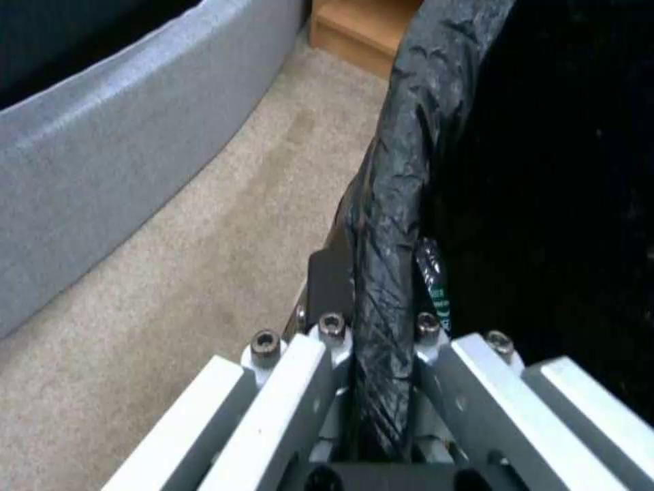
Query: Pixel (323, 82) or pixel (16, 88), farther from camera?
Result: pixel (323, 82)
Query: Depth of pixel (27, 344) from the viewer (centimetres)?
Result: 41.5cm
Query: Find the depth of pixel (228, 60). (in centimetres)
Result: 55.0cm
